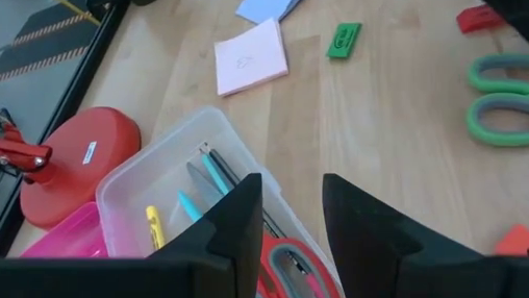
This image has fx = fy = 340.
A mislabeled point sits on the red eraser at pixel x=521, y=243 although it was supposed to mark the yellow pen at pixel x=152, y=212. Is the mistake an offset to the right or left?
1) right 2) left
1
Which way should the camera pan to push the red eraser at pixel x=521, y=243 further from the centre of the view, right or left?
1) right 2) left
2
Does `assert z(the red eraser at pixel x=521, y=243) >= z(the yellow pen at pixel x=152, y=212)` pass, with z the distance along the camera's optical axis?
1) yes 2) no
2
